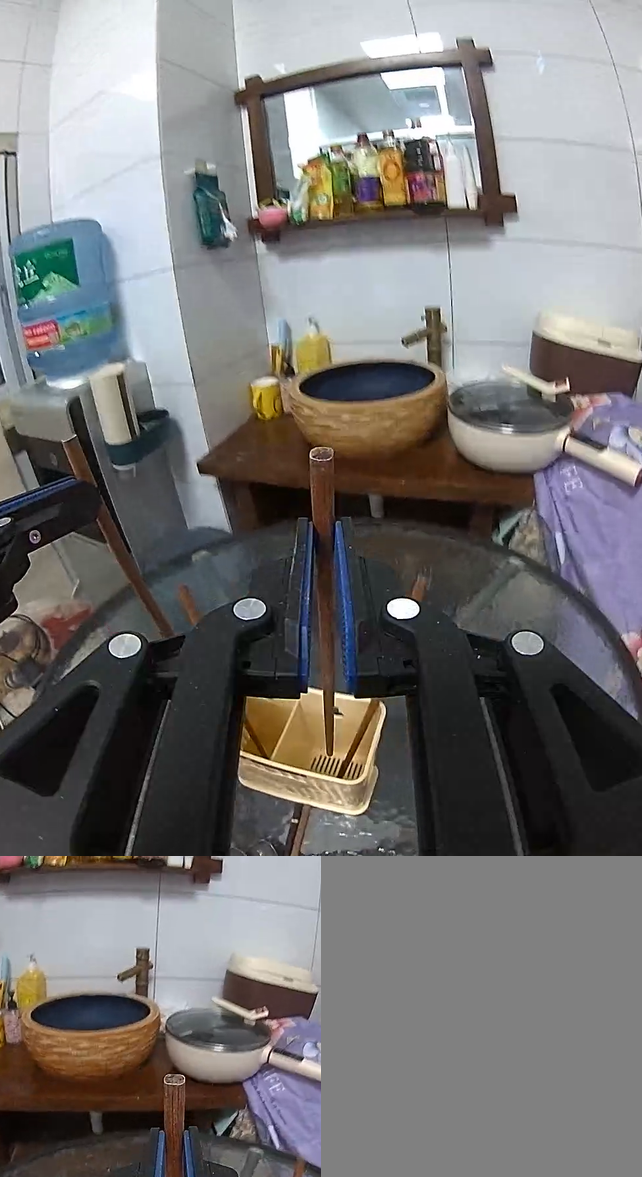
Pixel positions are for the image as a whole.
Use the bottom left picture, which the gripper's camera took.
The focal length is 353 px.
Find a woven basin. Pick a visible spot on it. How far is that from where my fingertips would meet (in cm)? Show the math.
Where the fingertips would meet: at (175, 1138), depth ≈ 13.1 cm
Woven basin: at (90, 1034), depth ≈ 79.0 cm
Forward = object depth - fingertip depth = 79.0 - 13.1 = 65.9 cm
Right of the fingertips ≈ -19.4 cm
Down from the fingertips ≈ -6.3 cm
Distance = √(forward² + right² + down²) = √(65.9² + (-19.4)² + (-6.3)²) = 69.0 cm
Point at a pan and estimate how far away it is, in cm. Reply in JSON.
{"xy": [217, 1051], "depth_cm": 82.8}
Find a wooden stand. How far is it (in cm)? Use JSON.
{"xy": [5, 1086], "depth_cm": 83.0}
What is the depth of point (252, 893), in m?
1.124
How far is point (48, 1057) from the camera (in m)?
0.821
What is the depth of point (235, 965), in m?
1.055
